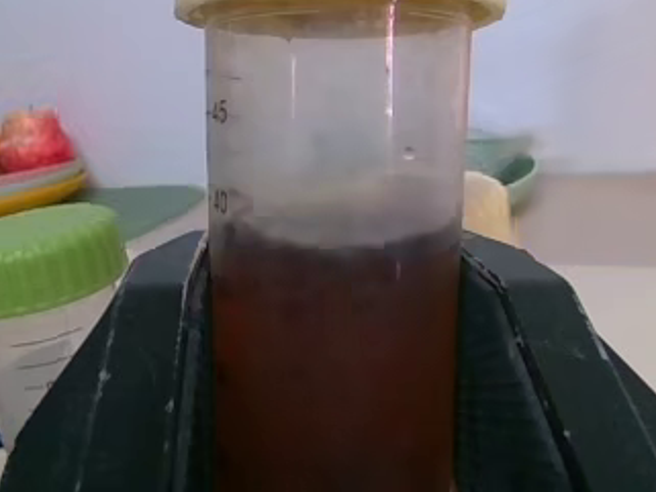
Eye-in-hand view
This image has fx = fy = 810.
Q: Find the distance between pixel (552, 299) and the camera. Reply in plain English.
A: That's 3.0 inches.
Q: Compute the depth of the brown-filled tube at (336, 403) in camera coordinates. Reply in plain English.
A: Approximately 3.0 inches.
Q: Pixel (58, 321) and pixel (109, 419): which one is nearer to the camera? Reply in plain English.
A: Pixel (109, 419), it seems.
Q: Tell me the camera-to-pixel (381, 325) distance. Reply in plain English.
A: The camera is 3.0 inches from pixel (381, 325).
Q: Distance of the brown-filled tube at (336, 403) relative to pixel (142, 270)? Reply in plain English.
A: The distance is about 0.9 inches.
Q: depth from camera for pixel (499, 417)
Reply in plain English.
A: Approximately 2.9 inches.
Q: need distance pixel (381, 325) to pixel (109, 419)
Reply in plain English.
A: Estimated: 1.1 inches.
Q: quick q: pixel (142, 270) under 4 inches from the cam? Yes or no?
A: yes
